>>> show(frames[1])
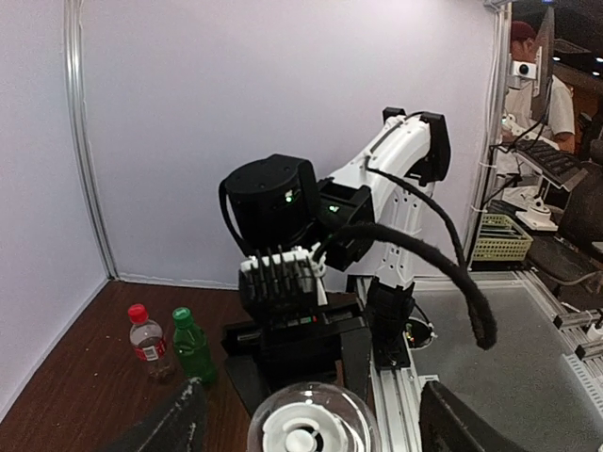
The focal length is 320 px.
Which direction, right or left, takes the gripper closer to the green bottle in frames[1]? left
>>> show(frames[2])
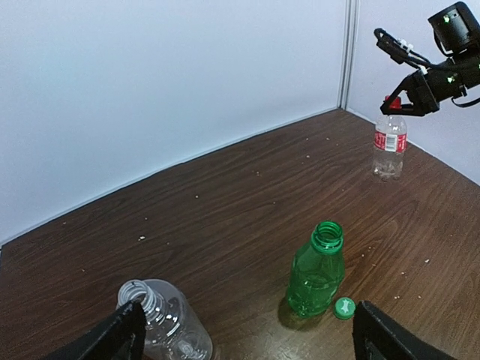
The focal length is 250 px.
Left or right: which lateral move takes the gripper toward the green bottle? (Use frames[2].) right
